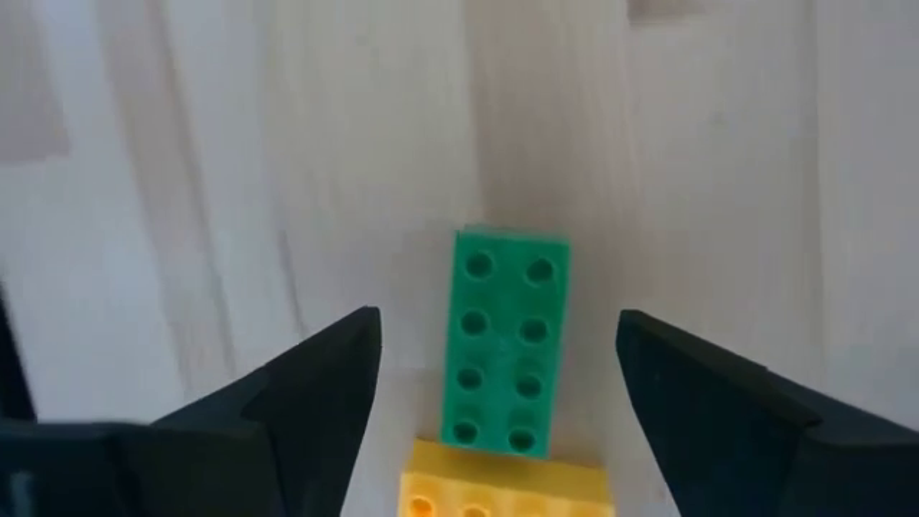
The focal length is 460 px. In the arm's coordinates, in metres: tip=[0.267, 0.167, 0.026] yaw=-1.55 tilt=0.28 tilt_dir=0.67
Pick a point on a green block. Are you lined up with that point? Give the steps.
Green block: pixel (503, 338)
Spot straight below the gripper: (506, 315)
Gap right in the picture ≈ -0.001 m
Gap up in the picture ≈ -0.007 m
Picture right, in the arm's axes = (cos(yaw), sin(yaw)) = (cos(-1.55), sin(-1.55)) = (0.021, -1.000)
Picture up, in the arm's axes = (-sin(yaw), cos(yaw)) = (1.000, 0.021)
Move = gap right * picture right + gap up * picture up = -0.001 * (0.021, -1.000) + (-0.007) * (1.000, 0.021) = (-0.007, 0.001) m
Goal = tip + move = (0.267, 0.167) + (-0.007, 0.001) = (0.260, 0.168) m
Distance to move = sqrt((-0.007)^2 + 0.001^2) = 0.007 m
Lined up (within 0.02 m)? 0.007 < 0.02, so yes
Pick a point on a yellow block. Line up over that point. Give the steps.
Yellow block: pixel (503, 481)
Spot straight below the gripper: (506, 315)
Gap right in the picture ≈ -0.001 m
Gap up in the picture ≈ -0.053 m
Picture right, in the arm's axes = (cos(yaw), sin(yaw)) = (cos(-1.55), sin(-1.55)) = (0.021, -1.000)
Picture up, in the arm's axes = (-sin(yaw), cos(yaw)) = (1.000, 0.021)
Move = gap right * picture right + gap up * picture up = -0.001 * (0.021, -1.000) + (-0.053) * (1.000, 0.021) = (-0.053, 0.000) m
Goal = tip + move = (0.267, 0.167) + (-0.053, 0.000) = (0.214, 0.167) m
Distance to move = sqrt((-0.053)^2 + 0.000^2) = 0.053 m
Already lined up (within 0.02 m)? 0.053 >= 0.02, so no
